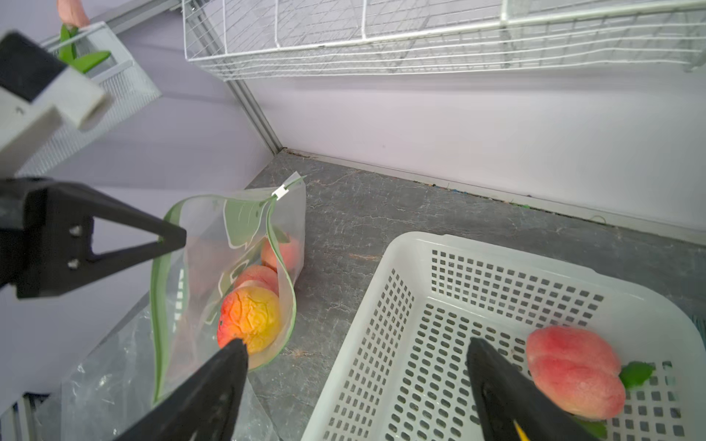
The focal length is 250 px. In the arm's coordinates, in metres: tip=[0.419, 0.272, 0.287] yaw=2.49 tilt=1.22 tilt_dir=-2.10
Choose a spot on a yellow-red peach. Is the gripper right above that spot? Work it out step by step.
Yellow-red peach: pixel (249, 316)
Spot straight below the gripper: (424, 422)
Error right in the picture: about -0.146 m
Error up in the picture: about 0.068 m
Picture right, in the arm's axes = (cos(yaw), sin(yaw)) = (cos(2.49), sin(2.49)) = (-0.795, 0.606)
Picture up, in the arm's axes = (-sin(yaw), cos(yaw)) = (-0.606, -0.795)
Move = error right * picture right + error up * picture up = -0.146 * (-0.795, 0.606) + 0.068 * (-0.606, -0.795) = (0.075, -0.143) m
Goal = tip + move = (0.419, 0.272) + (0.075, -0.143) = (0.494, 0.129) m
Length of the move = sqrt(0.075^2 + (-0.143)^2) = 0.161 m
Lined up (within 0.02 m)? 0.161 >= 0.02, so no
